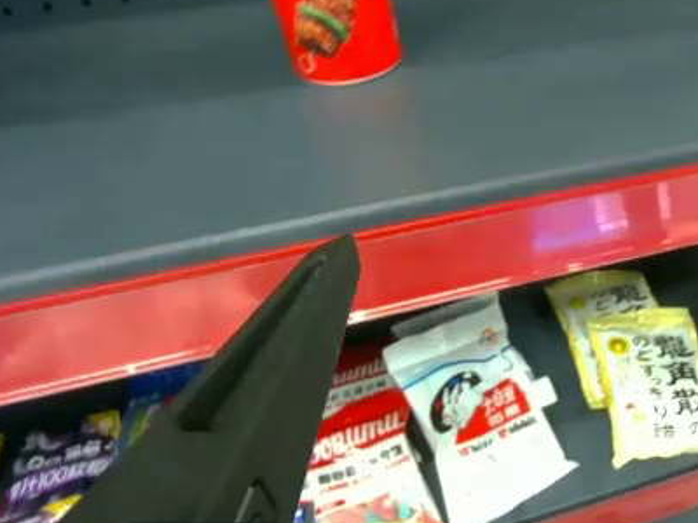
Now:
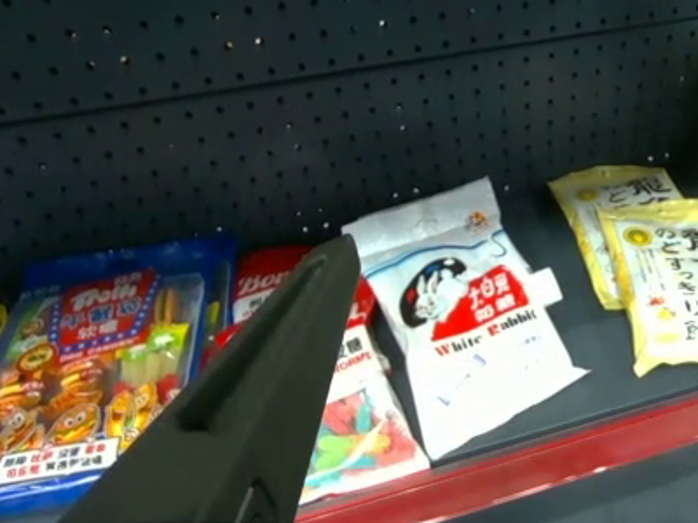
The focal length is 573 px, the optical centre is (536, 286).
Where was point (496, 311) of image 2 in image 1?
[505, 417]
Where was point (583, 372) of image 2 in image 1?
[574, 465]
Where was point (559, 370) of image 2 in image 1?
[554, 465]
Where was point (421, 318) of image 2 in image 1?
[447, 425]
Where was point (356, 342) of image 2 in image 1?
[398, 448]
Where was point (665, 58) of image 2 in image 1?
hidden
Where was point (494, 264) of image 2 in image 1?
[503, 377]
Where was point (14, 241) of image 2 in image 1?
hidden
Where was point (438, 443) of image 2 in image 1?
out of view
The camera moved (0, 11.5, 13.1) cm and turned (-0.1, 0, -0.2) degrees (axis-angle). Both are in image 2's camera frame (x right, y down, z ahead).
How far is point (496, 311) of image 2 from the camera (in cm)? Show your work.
Match in image 1: (505, 417)
Lens distortion: small
Corrected for the turn = (505, 417) rotated by (0.1, 0, 0.2) degrees = (505, 416)
Disparity in y = 416 - 311 = 105 px
Pixels from centre = 416 - 286 = 130 px
Depth = (focal length · move down - pixels from centre · move ahead) / disparity = (573 · 11.5 - 130 · 13.1) / 105 = (6589.5 - 1703) / 105 = 4886.5 / 105 = 46.5 cm
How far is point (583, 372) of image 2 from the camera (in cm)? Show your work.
Match in image 1: (574, 465)
Lens distortion: small
Corrected for the turn = (574, 465) rotated by (0.1, 0, 0.2) degrees = (573, 464)
Disparity in y = 464 - 372 = 92 px
Pixels from centre = 464 - 286 = 178 px
Depth = (focal length · move down - pixels from centre · move ahead) / disparity = (573 · 11.5 - 178 · 13.1) / 92 = (6589.5 - 2331.8) / 92 = 4257.7 / 92 = 46.3 cm
